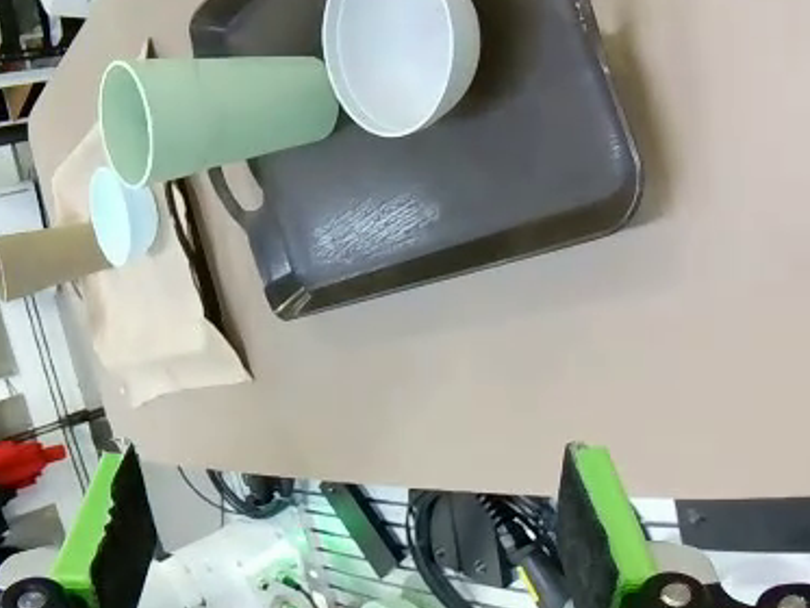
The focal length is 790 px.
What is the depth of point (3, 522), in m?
4.128
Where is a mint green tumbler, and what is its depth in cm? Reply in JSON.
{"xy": [181, 116], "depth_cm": 48.5}
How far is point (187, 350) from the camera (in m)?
0.875
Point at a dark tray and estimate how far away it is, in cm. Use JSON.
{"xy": [528, 170], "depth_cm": 45.7}
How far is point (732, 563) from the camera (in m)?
0.542
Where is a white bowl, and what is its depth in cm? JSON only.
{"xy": [402, 33], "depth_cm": 49.7}
